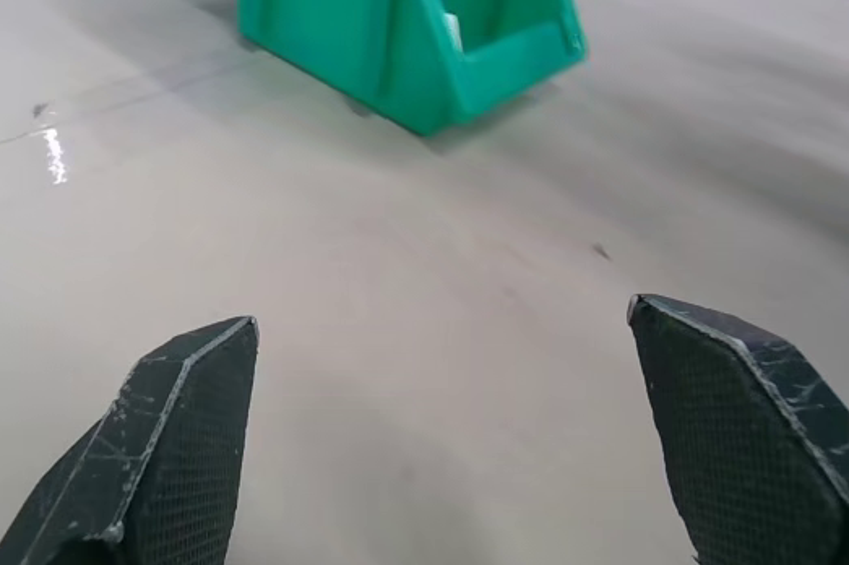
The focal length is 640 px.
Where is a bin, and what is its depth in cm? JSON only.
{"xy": [338, 2], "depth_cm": 29.3}
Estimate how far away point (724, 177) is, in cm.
31.5
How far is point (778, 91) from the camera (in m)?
0.40
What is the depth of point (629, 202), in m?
0.29
